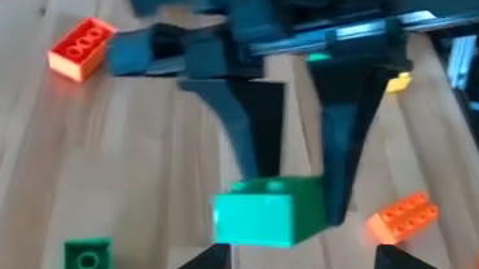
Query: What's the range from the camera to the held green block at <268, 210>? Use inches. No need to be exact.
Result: 7in
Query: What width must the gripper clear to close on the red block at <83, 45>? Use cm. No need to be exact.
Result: 4cm
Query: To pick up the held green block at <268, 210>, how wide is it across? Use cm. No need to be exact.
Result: 3cm
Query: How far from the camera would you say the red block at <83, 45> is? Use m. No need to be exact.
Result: 0.40m
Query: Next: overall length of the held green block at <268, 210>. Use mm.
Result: 54mm
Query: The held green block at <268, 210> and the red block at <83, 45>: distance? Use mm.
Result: 320mm
